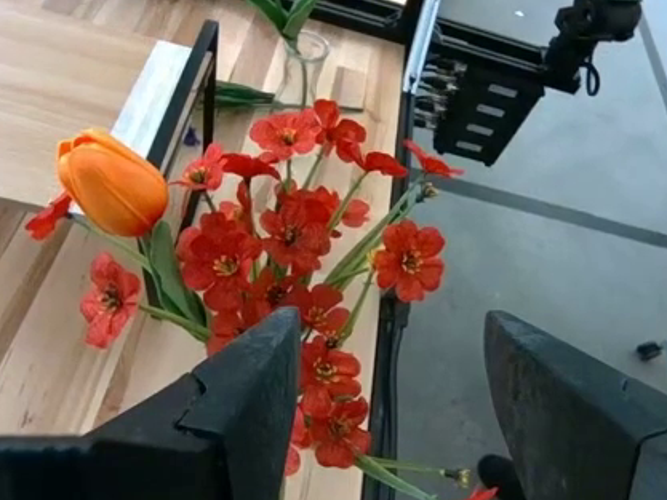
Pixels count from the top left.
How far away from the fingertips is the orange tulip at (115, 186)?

0.135m

